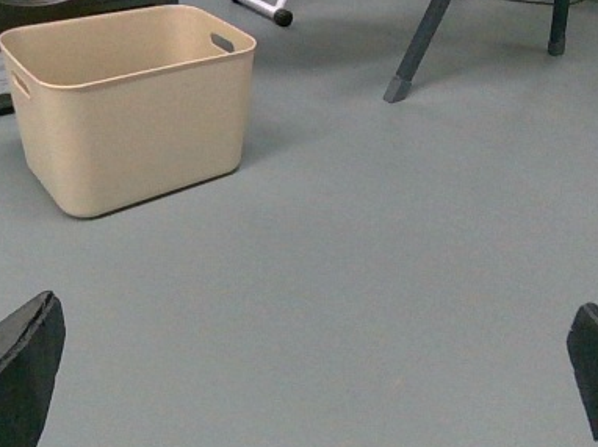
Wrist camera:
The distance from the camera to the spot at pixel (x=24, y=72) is 90 centimeters.
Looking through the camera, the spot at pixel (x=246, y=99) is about 109 centimeters away.
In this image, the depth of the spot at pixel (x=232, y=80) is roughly 104 centimeters.
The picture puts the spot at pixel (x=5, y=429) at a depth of 8 centimeters.
